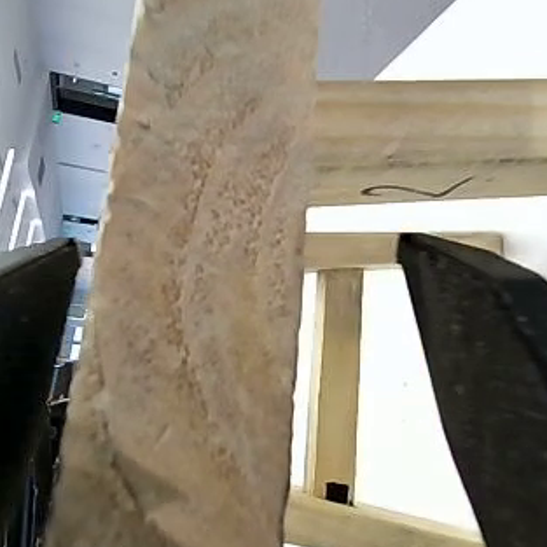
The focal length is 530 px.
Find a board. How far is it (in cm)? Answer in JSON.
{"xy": [207, 215], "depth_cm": 8.1}
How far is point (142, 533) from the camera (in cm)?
6.6
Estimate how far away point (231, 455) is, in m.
0.071
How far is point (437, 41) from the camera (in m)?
0.401
